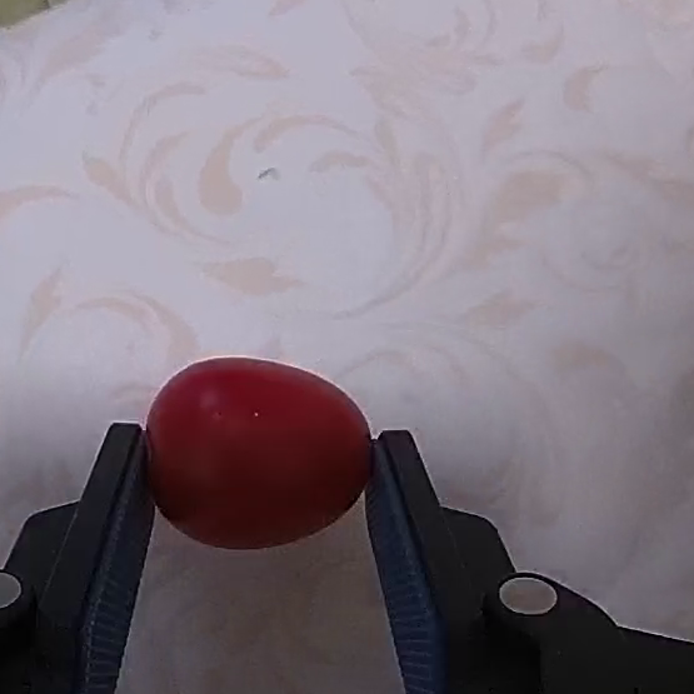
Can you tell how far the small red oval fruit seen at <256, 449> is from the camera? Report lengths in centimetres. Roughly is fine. 10
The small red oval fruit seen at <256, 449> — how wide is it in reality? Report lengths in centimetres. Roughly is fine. 3
